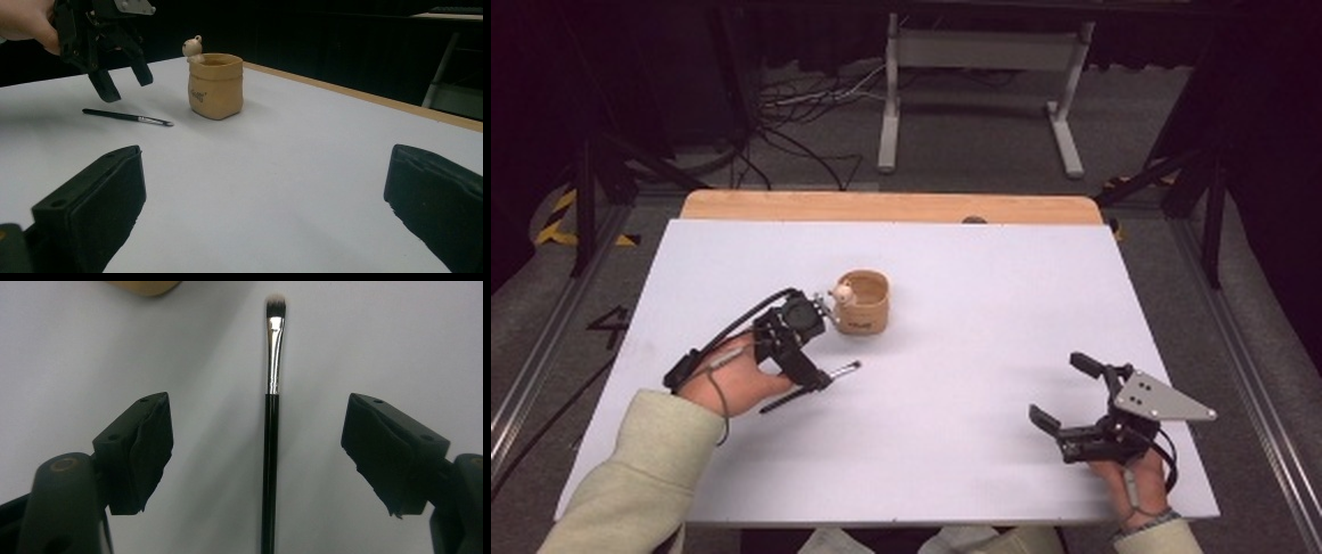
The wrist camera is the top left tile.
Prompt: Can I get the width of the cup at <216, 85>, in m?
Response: 0.076 metres.

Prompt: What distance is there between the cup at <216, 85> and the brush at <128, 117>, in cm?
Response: 13.5 centimetres.

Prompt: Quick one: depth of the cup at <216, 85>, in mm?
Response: 327 millimetres.

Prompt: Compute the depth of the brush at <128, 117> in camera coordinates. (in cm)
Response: 34.8 centimetres.

